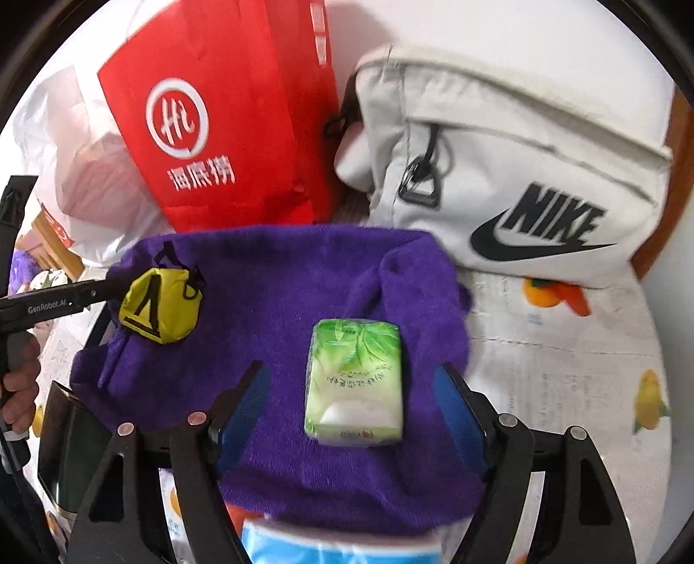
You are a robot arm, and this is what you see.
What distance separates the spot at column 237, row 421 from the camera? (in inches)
3 inches

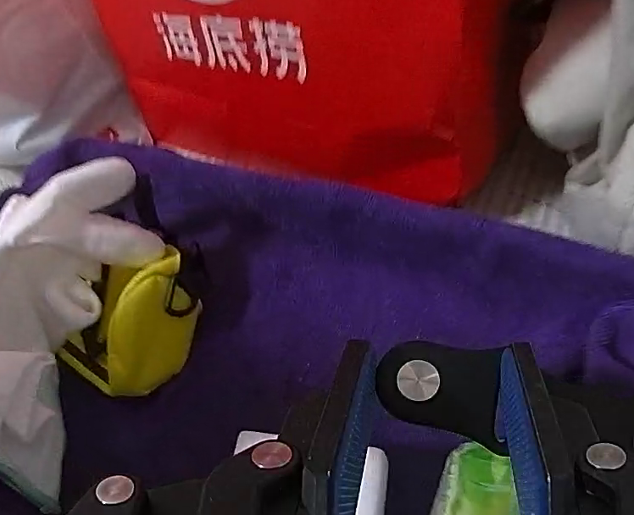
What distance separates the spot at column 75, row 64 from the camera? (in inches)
12 inches

